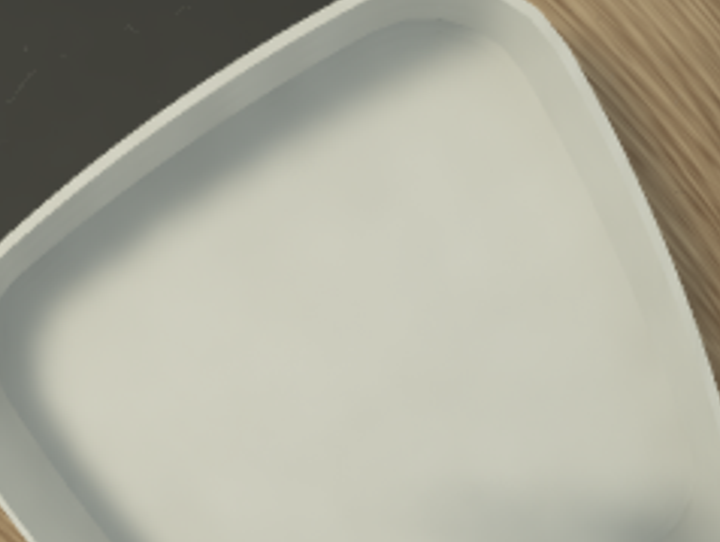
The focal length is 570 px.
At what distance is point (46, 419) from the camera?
0.213 meters

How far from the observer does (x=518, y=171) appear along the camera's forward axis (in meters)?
0.193

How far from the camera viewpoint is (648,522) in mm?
211

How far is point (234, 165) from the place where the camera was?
19.6 centimetres

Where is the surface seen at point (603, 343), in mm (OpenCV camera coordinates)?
(92, 26, 201)

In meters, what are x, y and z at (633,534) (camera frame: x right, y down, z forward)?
(0.122, 0.114, 0.212)

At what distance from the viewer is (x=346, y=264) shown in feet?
0.654

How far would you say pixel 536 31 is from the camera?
0.152 m

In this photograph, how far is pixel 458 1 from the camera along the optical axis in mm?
163

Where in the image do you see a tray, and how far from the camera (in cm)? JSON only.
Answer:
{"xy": [355, 373], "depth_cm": 20.5}

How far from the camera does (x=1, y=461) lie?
18.9 cm
